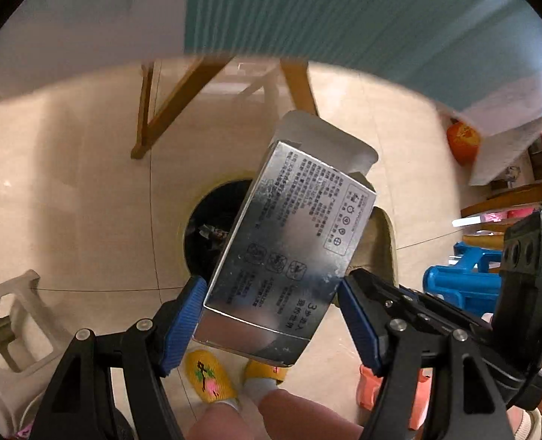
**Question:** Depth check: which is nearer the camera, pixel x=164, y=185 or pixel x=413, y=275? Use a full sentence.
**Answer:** Of pixel x=164, y=185 and pixel x=413, y=275, nearest the camera position is pixel x=164, y=185.

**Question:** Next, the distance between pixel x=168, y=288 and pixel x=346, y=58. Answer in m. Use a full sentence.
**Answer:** The actual distance between pixel x=168, y=288 and pixel x=346, y=58 is close to 0.615m.

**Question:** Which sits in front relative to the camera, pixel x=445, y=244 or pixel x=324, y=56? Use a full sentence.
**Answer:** When pixel x=445, y=244 and pixel x=324, y=56 are compared by distance to the camera, the closer is pixel x=324, y=56.

